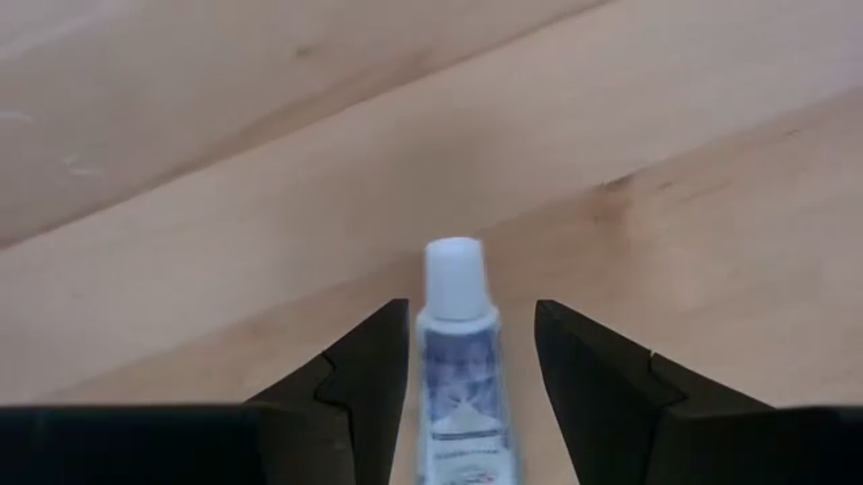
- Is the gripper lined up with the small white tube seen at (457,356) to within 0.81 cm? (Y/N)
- N
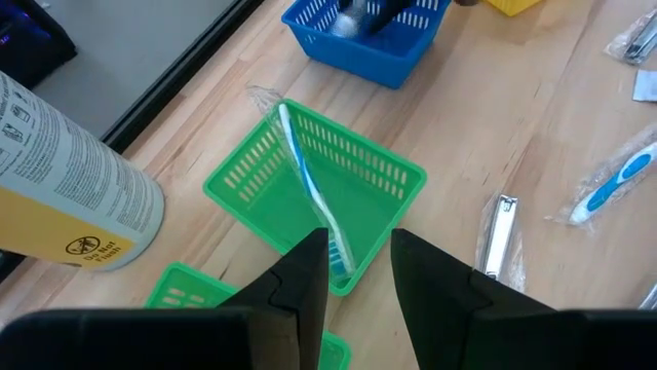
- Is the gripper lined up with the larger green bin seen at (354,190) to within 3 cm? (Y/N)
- N
